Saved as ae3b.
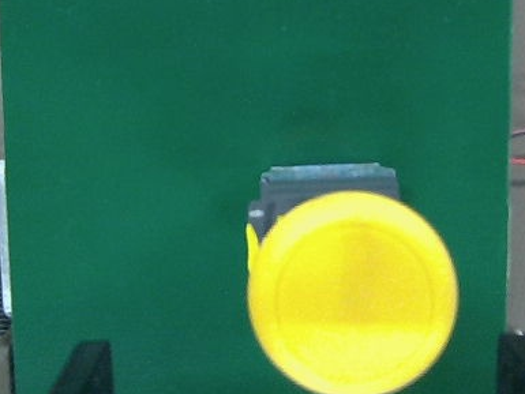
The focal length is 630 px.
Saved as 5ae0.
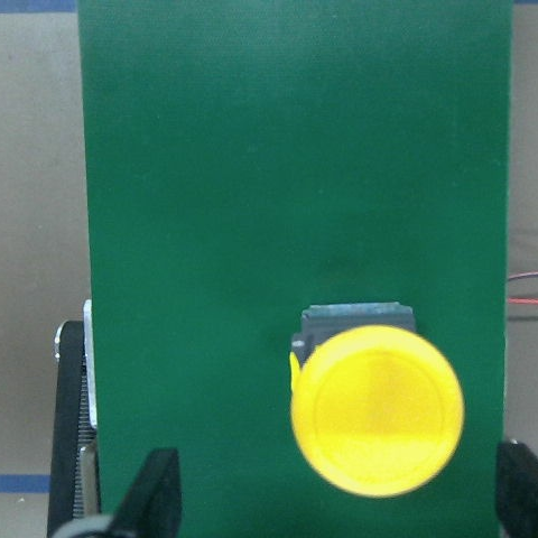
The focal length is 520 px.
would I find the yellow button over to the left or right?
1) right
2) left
1

